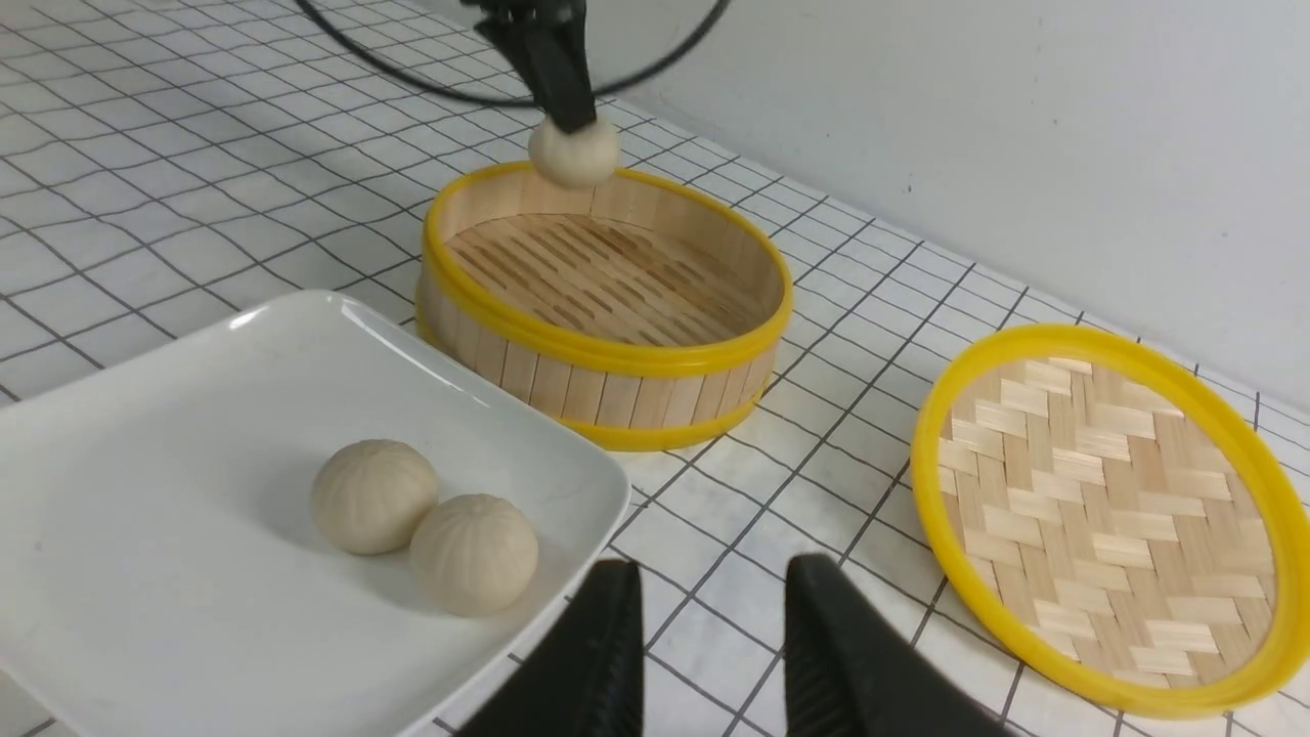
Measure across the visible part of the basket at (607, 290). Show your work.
Physical size ≈ 22.4 cm
Edge pixels: (438, 197), (765, 384)
Apparent size = √((765 - 438)² + (384 - 197)²) = 377 px
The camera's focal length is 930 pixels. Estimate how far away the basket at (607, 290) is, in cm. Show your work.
Depth = focal length × physical size / apparent size = 930 × 22.4 / 377 = 55.3 cm
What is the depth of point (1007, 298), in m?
0.76
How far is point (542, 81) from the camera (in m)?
0.51
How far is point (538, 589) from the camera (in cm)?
40.5
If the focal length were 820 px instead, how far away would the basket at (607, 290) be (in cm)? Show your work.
Depth = focal length × physical size / apparent size = 820 × 22.4 / 377 = 48.7 cm
